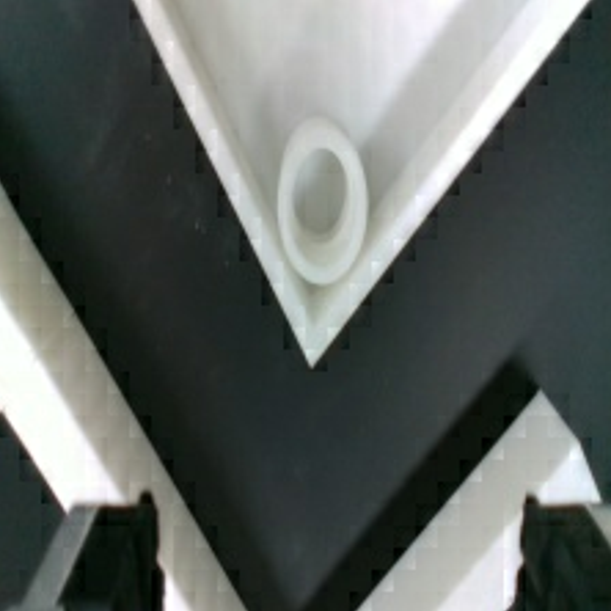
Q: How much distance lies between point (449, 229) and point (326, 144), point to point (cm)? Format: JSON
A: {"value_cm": 6.6}
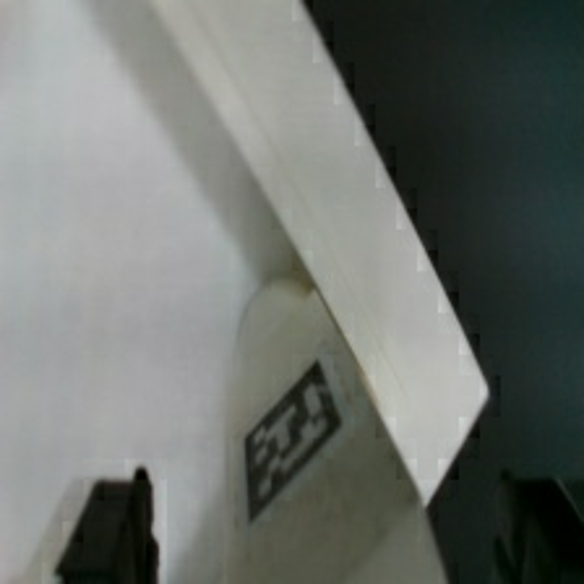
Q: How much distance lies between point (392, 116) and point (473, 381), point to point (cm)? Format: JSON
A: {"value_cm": 5.6}
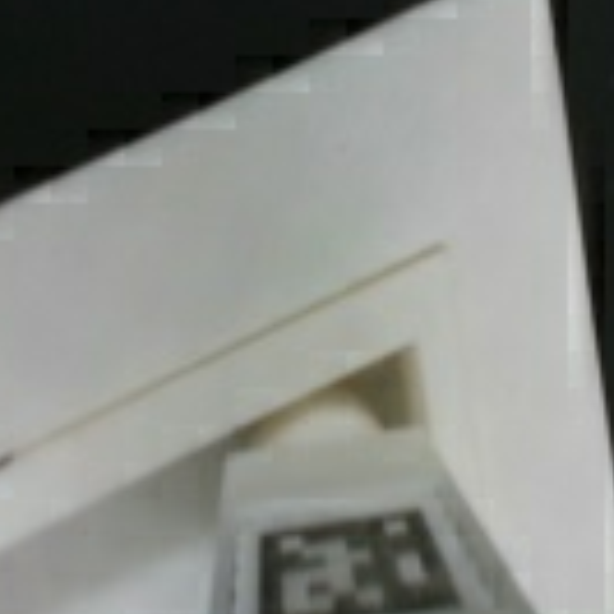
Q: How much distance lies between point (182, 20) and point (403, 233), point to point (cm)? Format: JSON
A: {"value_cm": 4.9}
